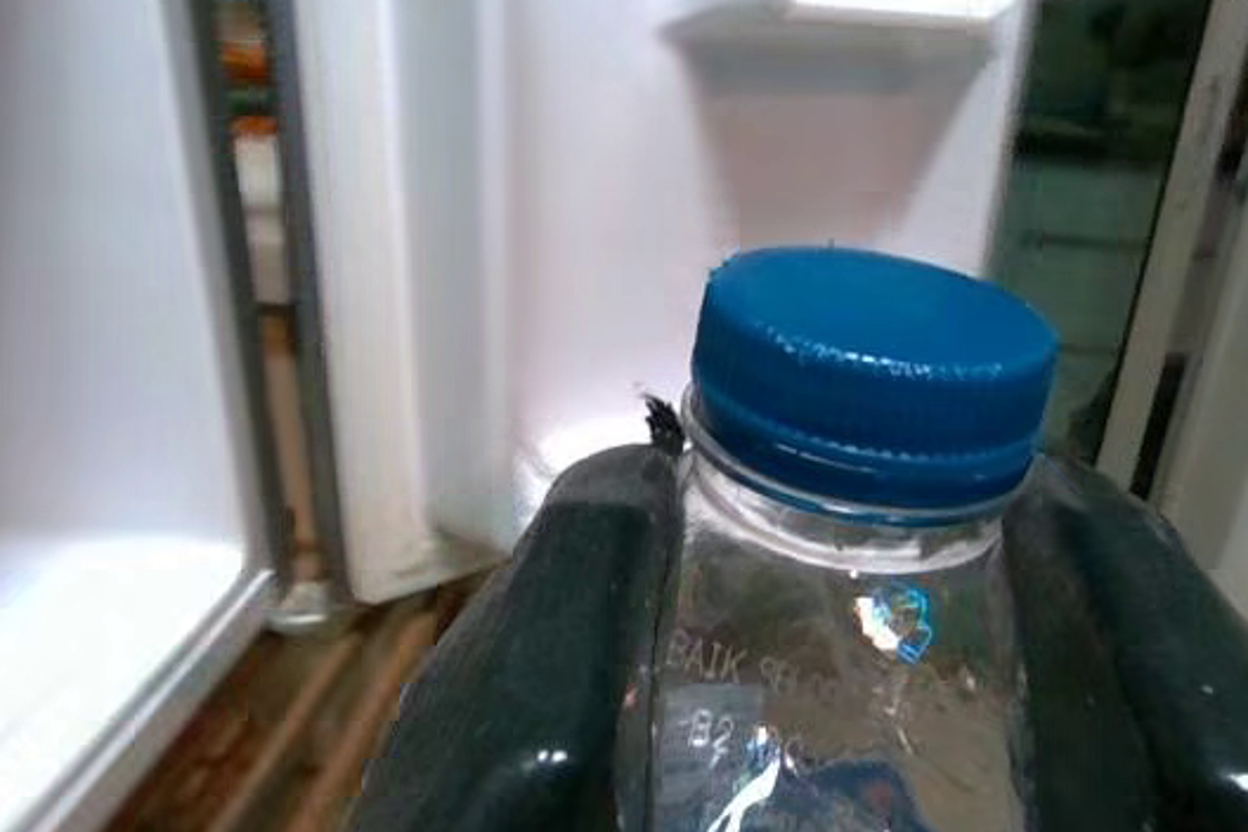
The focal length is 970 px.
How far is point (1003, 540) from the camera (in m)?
0.078
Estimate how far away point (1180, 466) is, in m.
1.185
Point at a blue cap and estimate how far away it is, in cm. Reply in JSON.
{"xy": [866, 377], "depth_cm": 6.8}
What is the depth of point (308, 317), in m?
0.365
